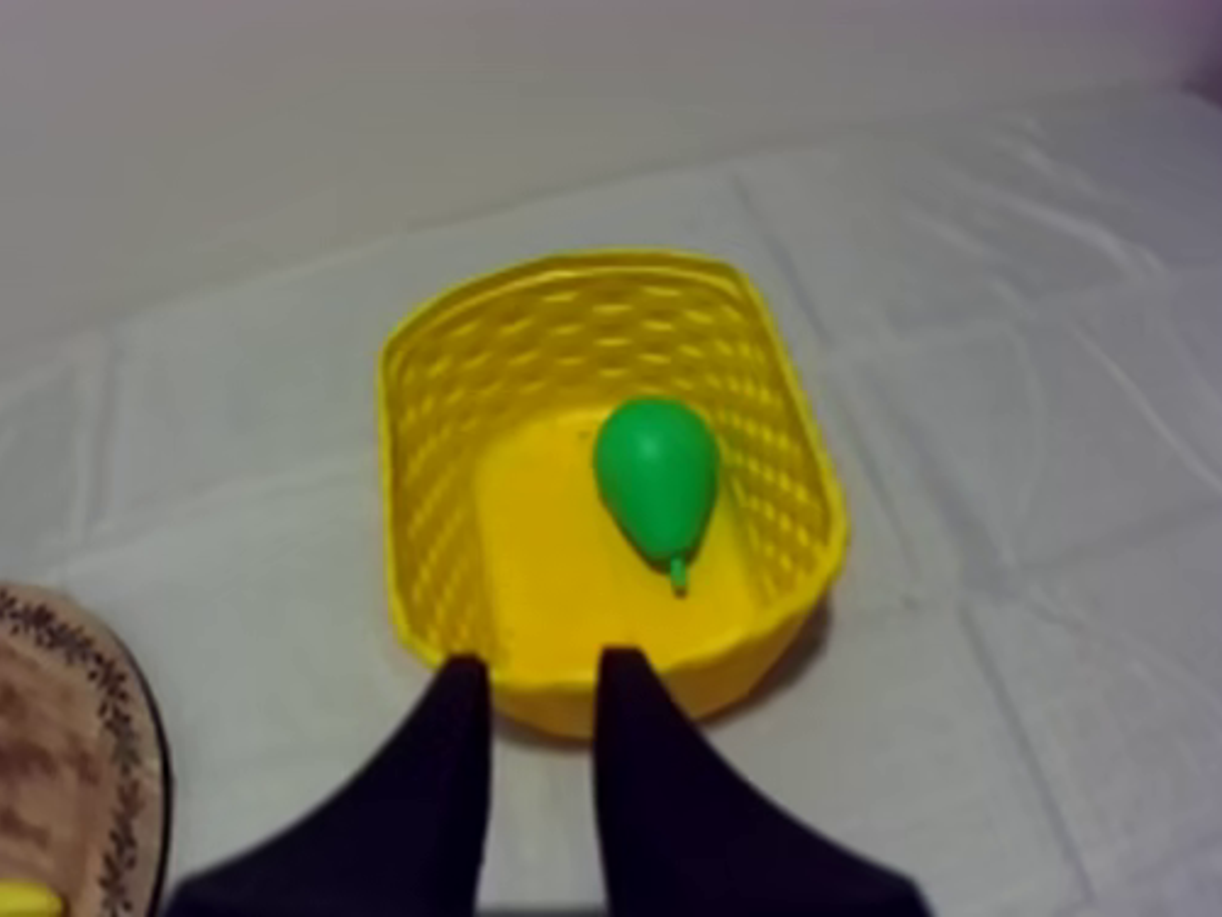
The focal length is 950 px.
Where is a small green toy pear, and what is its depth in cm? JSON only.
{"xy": [657, 476], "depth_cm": 43.6}
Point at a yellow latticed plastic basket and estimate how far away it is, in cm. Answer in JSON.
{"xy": [442, 467], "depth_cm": 46.3}
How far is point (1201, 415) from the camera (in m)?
0.47
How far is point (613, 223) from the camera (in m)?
0.61
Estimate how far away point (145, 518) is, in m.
0.52
